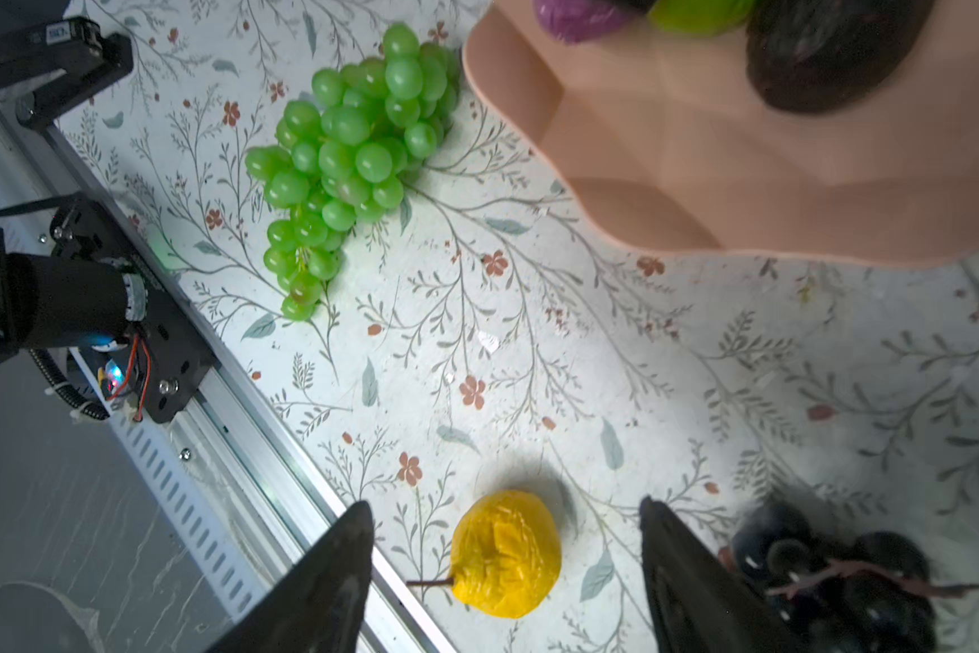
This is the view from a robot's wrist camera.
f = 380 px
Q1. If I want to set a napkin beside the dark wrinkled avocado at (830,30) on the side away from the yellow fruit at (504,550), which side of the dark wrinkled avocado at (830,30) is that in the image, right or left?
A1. right

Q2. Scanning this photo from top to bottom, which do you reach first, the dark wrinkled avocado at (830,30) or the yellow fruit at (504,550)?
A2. the dark wrinkled avocado

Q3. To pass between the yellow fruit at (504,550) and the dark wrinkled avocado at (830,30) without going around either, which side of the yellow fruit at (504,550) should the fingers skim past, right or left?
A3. right

